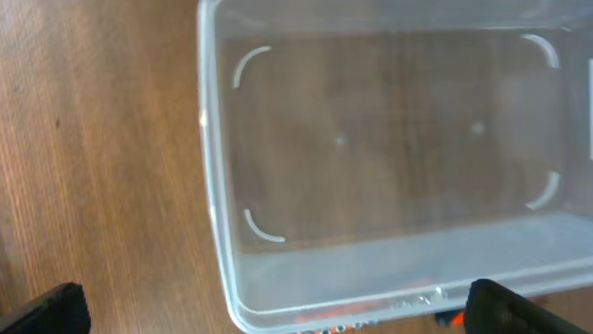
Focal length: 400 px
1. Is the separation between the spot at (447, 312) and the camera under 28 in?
Yep
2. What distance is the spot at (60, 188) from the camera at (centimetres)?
27.0
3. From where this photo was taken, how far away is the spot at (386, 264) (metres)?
0.329
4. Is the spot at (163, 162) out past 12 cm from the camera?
Yep
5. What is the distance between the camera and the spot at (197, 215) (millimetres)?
293
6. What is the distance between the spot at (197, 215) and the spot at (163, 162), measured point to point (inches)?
1.8
